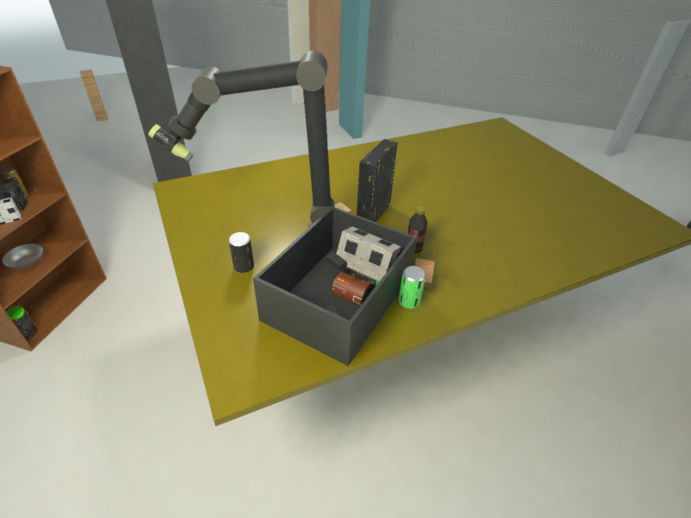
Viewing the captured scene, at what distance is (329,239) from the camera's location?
4.855 feet

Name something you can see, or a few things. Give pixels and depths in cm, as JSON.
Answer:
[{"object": "bottle", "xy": [164, 141], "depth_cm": 134.8}, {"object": "box", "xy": [367, 253], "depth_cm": 125.9}, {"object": "can", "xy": [351, 287], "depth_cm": 129.2}]

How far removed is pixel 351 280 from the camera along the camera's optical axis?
1.305 meters

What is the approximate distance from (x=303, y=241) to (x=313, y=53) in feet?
1.717

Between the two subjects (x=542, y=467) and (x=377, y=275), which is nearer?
(x=377, y=275)

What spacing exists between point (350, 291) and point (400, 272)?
158mm

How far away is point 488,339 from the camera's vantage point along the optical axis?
86.70 inches

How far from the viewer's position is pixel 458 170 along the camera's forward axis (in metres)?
1.966

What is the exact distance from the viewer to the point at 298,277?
137.7cm

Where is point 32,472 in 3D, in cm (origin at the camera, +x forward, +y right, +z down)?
(165.4, -118.0, 80.5)

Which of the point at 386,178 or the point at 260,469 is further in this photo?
the point at 260,469

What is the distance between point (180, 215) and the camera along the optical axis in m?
1.646

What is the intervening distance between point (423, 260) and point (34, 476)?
165.1cm

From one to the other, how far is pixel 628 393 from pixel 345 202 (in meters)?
1.557

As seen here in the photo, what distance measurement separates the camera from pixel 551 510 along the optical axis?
161.4 centimetres

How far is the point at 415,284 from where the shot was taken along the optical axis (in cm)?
125.7

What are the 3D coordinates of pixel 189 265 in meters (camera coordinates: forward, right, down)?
(1.442, -0.512, 0.021)

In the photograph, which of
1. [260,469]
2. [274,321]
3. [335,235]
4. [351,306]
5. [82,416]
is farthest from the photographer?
[82,416]
